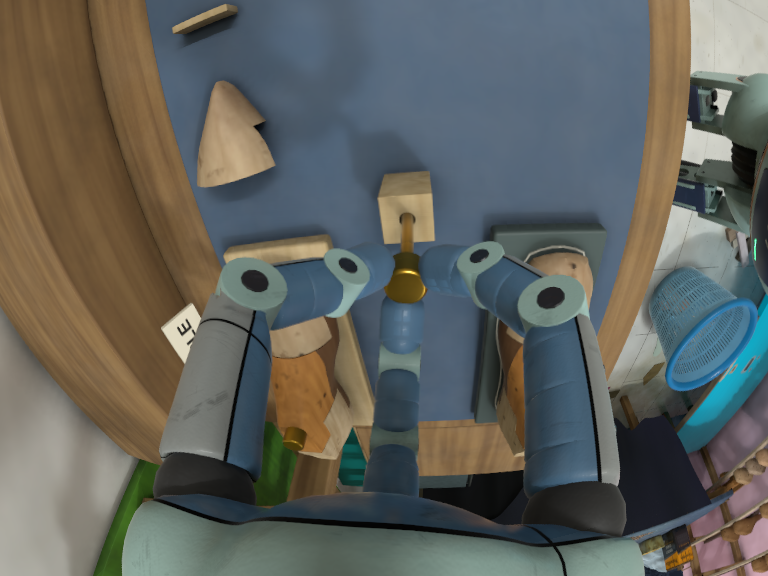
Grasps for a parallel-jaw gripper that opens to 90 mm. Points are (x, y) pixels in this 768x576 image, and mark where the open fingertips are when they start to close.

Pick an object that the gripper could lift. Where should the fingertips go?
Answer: [[194, 148], [288, 132]]

